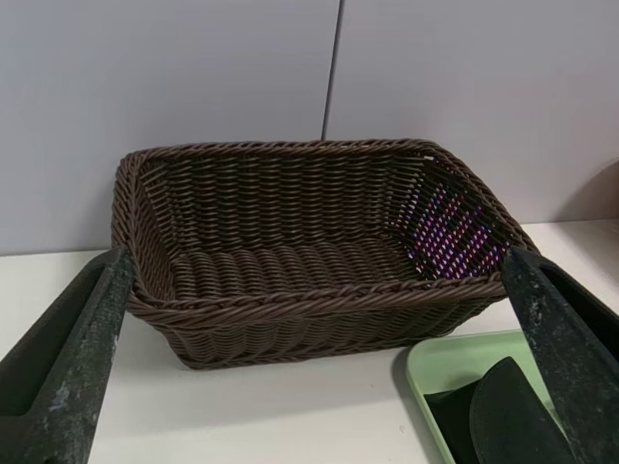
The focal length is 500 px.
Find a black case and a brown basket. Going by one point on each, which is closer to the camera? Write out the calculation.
Black case: at (516, 446), depth ≈ 30.8 cm
Brown basket: at (307, 247), depth ≈ 48.7 cm
Compare the depths: 30.8 < 48.7
Closer to the camera: black case
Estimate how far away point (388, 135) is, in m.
0.459
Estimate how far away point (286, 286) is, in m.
0.443
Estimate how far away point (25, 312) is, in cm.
41.6
